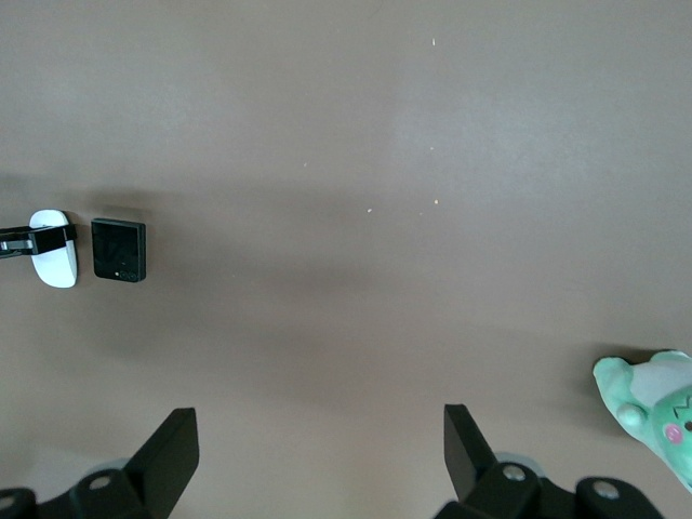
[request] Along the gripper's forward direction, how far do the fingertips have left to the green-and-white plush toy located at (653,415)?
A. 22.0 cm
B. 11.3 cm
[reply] A. 22.0 cm
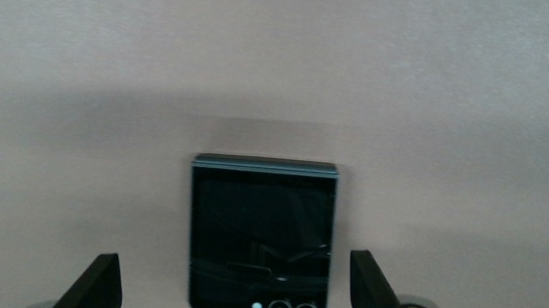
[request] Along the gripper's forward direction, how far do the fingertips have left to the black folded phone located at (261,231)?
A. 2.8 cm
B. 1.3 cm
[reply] A. 2.8 cm
